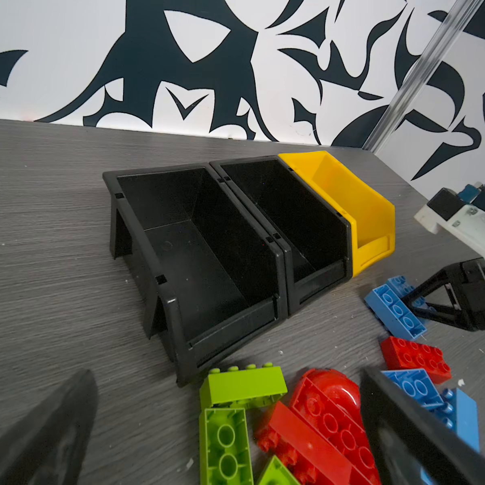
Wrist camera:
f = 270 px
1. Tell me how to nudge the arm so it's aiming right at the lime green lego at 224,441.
Right by 1 millimeter, down by 125 millimeters.
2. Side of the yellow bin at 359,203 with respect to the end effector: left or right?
Right.
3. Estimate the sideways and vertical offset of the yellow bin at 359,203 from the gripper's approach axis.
It's 216 millimeters to the right and 66 millimeters down.
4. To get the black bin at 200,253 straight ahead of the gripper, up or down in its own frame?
In gripper coordinates, the vertical direction toward the black bin at 200,253 is down.
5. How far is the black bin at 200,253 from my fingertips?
238 millimeters.
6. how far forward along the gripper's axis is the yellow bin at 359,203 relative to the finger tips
337 millimeters.
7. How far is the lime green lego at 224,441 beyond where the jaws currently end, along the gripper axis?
49 millimeters.
